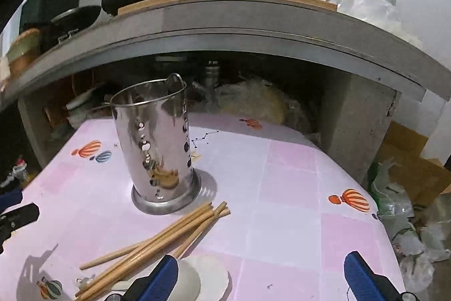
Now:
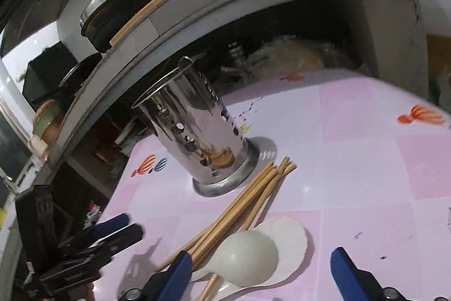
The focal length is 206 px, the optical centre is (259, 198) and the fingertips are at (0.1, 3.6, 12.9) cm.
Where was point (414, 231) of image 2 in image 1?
[316, 292]
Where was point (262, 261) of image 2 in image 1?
[187, 289]
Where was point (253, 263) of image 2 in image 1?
[180, 290]
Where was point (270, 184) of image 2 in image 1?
[204, 223]
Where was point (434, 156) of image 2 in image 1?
[349, 237]
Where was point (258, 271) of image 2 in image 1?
[183, 296]
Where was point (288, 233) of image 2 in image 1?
[213, 270]
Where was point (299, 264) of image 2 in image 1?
[218, 299]
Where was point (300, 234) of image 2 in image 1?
[223, 274]
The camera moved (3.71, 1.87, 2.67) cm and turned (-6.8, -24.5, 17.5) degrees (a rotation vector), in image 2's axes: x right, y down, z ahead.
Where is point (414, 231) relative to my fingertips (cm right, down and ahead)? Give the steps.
In image 1: (316, 292)
Lens distortion: too large to triangulate
Estimated depth: about 15.1 cm
Right of the camera: about 14.4 cm
Down from the camera: about 3.0 cm
From the fingertips = (right, down, depth) - fingertips = (14.4, 3.0, 15.1) - (0.1, 3.6, 12.9) = (14.3, -0.6, 2.2) cm
Would closing now pinch that exact spot? no
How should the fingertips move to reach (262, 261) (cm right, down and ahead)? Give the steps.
In image 1: (187, 289)
Lens distortion: too large to triangulate
Estimated depth: about 18.5 cm
Right of the camera = (x - centre x) * depth / focal length = (262 - 259) * 18.5 / 206 = 0.3 cm
Down from the camera = (y - centre y) * depth / focal length = (261 - 198) * 18.5 / 206 = 5.7 cm
From the fingertips = (right, down, depth) - fingertips = (0.3, 5.7, 18.5) - (0.1, 3.6, 12.9) = (0.2, 2.1, 5.6) cm
Would closing now pinch that exact spot? no
